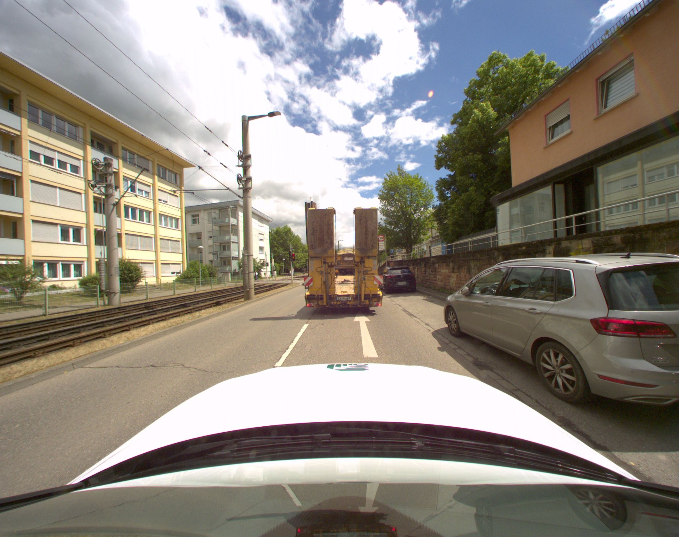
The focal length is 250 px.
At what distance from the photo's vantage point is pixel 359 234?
8.29m

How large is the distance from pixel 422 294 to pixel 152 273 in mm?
26963

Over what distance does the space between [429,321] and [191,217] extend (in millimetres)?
53090

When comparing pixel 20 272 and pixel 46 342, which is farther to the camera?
pixel 20 272

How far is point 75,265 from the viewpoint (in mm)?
19619

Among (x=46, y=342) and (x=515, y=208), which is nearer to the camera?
(x=46, y=342)

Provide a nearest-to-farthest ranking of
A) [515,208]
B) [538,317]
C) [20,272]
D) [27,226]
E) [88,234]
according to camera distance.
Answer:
[538,317]
[515,208]
[20,272]
[27,226]
[88,234]

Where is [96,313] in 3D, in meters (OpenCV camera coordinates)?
(-10.92, 2.04, 11.21)

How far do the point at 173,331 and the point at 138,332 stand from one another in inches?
43.0

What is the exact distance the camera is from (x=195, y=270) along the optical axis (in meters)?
26.6

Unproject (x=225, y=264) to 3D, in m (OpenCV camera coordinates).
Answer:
(-22.03, -0.42, 47.05)

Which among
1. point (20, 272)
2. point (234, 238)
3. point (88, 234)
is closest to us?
point (20, 272)

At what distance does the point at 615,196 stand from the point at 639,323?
8.49 metres

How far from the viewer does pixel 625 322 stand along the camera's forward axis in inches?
92.2

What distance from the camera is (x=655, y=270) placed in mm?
2376

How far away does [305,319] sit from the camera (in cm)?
785

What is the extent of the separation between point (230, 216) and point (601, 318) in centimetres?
5005

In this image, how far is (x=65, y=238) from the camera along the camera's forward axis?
19.2 metres

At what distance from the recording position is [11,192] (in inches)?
655

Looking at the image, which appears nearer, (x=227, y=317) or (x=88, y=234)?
(x=227, y=317)

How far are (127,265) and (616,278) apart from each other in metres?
24.0

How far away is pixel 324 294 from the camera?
8.22 metres

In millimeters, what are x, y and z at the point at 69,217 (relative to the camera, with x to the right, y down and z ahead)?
(-20489, -3640, 18964)
